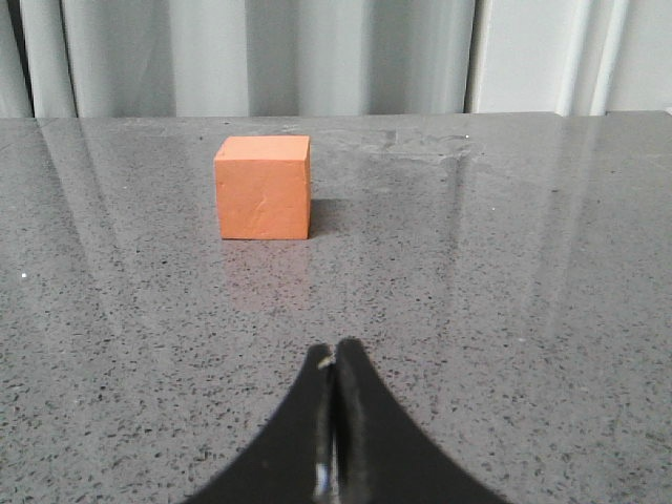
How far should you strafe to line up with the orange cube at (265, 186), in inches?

2.0 inches to the left.

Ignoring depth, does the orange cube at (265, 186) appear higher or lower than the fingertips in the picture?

Higher.

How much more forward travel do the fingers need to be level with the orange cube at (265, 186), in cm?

Approx. 24.0 centimetres.

